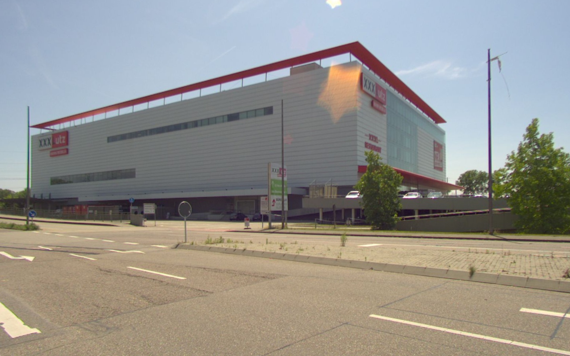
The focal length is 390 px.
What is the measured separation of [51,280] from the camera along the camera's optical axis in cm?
938

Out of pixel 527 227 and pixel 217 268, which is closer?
pixel 217 268

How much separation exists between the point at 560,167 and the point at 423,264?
909 inches

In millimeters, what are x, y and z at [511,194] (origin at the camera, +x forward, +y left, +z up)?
(28134, -15892, -1109)

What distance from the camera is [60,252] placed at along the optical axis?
18.2m

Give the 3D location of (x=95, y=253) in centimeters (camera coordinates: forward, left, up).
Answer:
(1761, 859, -332)

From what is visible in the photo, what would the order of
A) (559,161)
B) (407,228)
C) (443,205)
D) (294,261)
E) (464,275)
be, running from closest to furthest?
(464,275)
(294,261)
(559,161)
(407,228)
(443,205)

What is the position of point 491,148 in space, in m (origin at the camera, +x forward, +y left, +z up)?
(25.11, -12.87, 1.76)

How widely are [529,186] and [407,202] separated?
19.5 metres

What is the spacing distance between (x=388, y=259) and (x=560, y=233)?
2182cm

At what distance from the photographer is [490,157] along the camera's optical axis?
25.0 meters

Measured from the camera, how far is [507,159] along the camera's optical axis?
2842cm

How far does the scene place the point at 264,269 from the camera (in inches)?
433

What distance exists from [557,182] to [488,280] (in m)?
22.4

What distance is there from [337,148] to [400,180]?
38772mm

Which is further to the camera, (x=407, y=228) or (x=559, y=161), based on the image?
(x=407, y=228)

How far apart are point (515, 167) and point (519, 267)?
1979cm

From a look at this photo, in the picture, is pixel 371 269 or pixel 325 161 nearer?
pixel 371 269

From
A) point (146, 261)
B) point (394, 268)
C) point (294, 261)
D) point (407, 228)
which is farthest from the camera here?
point (407, 228)

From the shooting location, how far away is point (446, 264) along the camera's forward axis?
33.3 ft

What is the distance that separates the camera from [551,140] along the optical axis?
1091 inches

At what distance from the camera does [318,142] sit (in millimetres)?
73530

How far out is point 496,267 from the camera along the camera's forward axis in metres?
9.46
